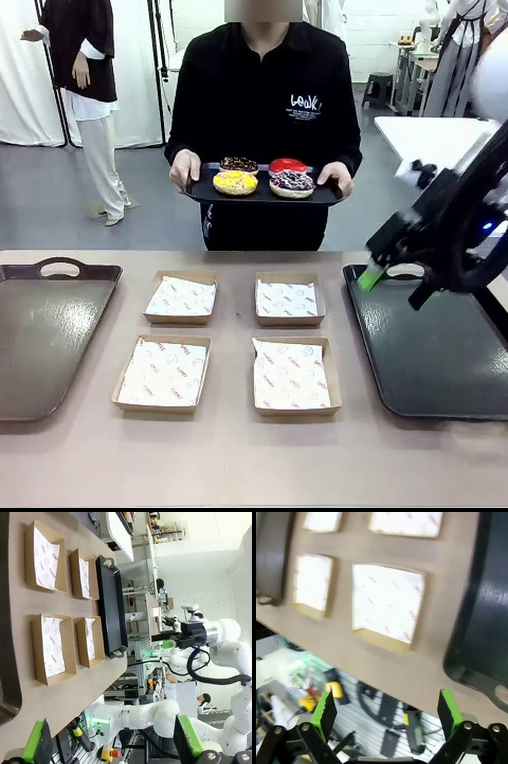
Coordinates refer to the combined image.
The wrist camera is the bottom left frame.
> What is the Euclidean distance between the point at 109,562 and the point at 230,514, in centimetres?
390.4 cm
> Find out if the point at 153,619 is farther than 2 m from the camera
Yes
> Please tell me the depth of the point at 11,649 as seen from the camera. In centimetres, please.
33.4 cm
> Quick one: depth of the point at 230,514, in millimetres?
3623 mm
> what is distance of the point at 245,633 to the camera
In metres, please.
4.163 m
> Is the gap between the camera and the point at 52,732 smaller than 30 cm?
No
